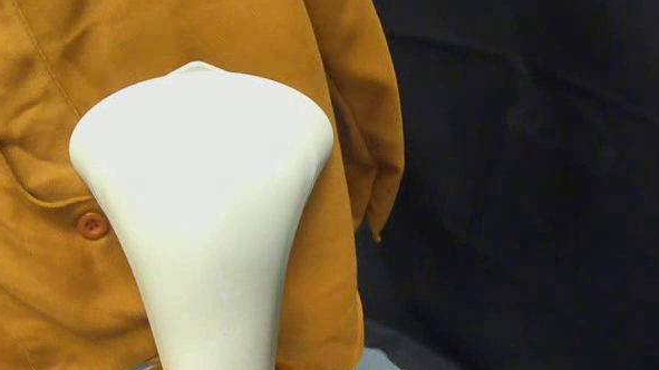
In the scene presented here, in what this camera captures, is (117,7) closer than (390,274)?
Yes

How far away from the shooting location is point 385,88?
240 mm

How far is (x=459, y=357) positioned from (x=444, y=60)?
2.019ft

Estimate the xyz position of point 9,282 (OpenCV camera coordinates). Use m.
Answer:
(-0.143, 0.050, 0.113)

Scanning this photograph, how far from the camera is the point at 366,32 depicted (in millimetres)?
212

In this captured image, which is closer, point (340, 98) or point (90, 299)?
point (90, 299)

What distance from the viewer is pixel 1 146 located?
108mm

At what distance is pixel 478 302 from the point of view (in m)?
0.60

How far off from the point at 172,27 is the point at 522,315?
2.189 ft

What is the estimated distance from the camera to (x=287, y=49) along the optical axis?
0.16 meters

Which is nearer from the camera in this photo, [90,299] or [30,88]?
[30,88]

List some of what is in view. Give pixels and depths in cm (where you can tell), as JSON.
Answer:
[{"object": "white garment steamer", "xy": [203, 249]}, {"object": "brown shirt", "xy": [5, 136], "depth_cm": 10.7}, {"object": "dark booth wall", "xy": [562, 136]}, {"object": "sleeve", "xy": [350, 59], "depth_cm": 21.9}]

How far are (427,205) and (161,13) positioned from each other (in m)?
0.58

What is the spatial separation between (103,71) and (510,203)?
556mm

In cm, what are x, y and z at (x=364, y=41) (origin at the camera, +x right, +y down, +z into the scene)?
(2.7, -10.2, 21.4)

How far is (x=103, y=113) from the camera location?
117 millimetres

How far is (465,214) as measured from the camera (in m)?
0.59

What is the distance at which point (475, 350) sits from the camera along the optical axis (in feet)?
2.01
